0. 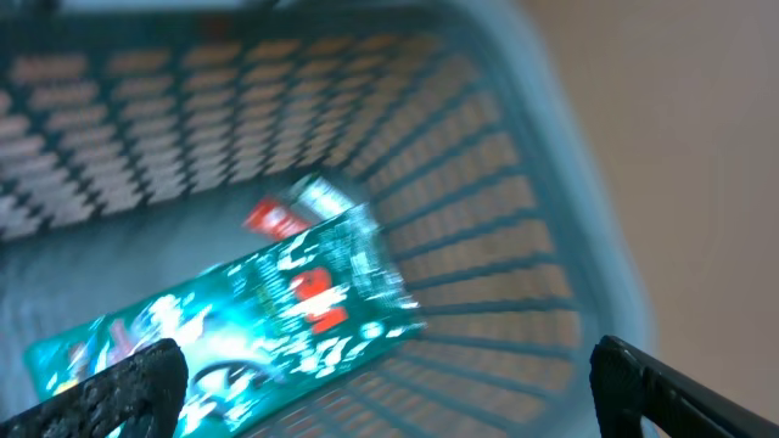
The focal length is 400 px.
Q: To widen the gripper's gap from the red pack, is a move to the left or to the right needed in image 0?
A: right
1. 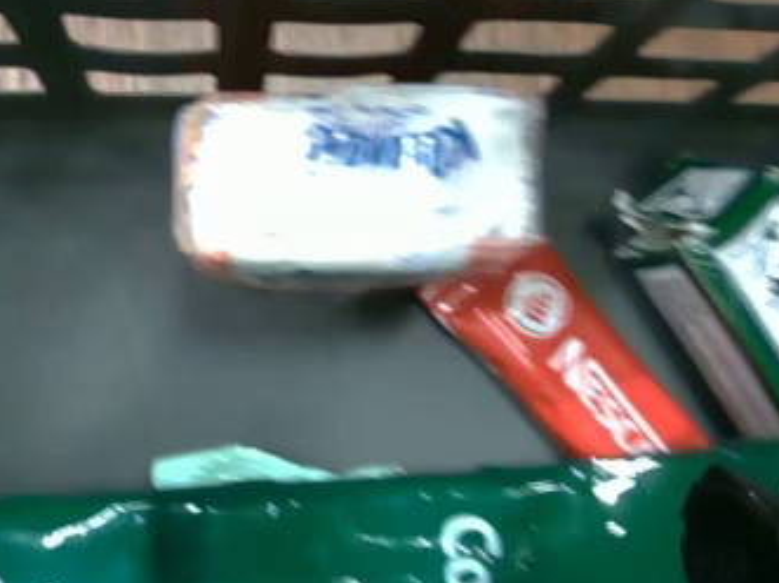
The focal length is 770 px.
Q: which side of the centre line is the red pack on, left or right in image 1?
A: right
